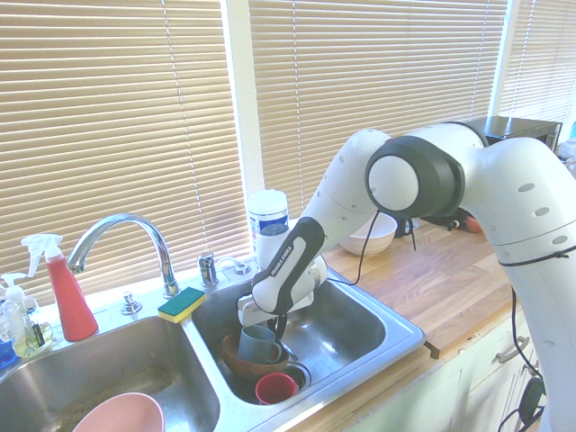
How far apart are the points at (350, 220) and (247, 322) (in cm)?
42.9
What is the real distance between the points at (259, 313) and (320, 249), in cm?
34.2
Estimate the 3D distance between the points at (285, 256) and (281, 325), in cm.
36.2
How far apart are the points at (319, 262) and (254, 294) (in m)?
0.157
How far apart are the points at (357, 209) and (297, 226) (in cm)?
10.9
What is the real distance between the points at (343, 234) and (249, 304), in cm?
35.4
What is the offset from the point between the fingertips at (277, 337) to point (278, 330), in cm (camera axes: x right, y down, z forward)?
0.3, -2.6, -1.8
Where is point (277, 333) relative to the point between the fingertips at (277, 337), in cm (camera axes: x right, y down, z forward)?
0.1, -2.0, -2.4
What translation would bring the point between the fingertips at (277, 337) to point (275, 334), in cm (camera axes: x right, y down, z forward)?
-0.4, -1.8, -2.6
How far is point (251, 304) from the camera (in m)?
0.851
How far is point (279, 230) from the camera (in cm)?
79.1
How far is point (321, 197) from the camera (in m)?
0.602
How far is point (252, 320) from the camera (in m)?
0.874
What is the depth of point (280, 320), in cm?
92.7
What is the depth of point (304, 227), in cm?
60.6
